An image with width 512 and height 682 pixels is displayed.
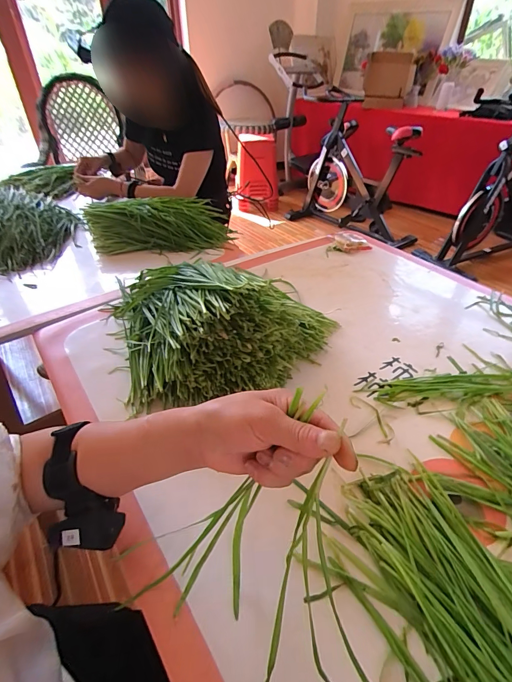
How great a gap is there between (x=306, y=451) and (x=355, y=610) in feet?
0.581

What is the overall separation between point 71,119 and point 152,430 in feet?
7.495

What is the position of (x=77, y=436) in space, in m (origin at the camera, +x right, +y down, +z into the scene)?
(-0.163, 0.088, 0.332)

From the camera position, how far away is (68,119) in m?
1.956

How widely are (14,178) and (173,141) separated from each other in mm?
513

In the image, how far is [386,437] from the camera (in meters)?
0.444

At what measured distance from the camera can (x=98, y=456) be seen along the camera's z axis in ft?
1.027

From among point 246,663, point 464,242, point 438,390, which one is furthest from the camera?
point 464,242

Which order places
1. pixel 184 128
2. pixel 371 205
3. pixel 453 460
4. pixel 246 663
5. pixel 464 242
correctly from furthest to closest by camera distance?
pixel 371 205 → pixel 464 242 → pixel 184 128 → pixel 453 460 → pixel 246 663

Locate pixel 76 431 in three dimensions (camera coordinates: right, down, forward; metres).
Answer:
(-0.166, 0.084, 0.338)

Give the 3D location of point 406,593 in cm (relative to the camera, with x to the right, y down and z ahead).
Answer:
(13.3, 22.2, 31.1)

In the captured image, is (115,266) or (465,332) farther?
(115,266)

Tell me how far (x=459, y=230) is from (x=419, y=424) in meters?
2.169

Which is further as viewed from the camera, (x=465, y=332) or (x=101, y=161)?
(x=101, y=161)

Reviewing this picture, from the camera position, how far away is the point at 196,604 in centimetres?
31.8

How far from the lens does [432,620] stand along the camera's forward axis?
0.960ft

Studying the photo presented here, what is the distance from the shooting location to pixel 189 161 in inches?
42.23

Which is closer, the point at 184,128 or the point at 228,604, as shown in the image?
the point at 228,604

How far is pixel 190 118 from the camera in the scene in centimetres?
110.3

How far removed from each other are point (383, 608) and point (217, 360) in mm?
300

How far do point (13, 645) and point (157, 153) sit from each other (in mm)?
1259

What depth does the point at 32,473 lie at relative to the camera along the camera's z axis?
348mm

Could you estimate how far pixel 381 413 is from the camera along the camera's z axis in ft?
1.562
